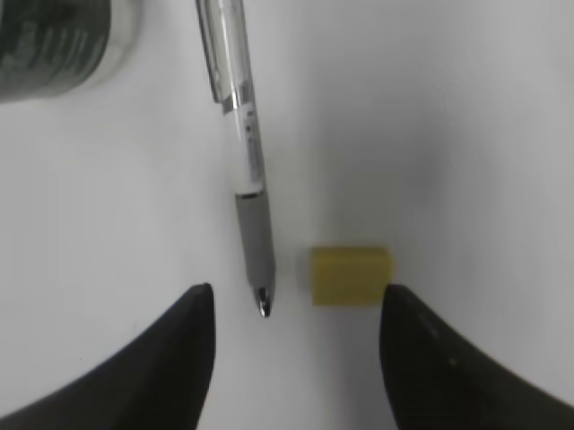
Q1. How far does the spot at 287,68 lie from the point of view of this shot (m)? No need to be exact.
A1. 0.16

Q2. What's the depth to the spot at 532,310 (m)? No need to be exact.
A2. 0.19

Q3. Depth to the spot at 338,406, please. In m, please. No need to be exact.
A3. 0.21

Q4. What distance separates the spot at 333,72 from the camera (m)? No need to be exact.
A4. 0.16

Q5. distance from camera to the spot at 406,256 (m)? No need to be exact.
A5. 0.18

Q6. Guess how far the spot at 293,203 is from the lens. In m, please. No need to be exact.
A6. 0.18

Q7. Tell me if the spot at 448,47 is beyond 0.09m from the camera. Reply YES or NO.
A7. YES

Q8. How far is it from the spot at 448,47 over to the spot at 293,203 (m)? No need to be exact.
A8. 0.08

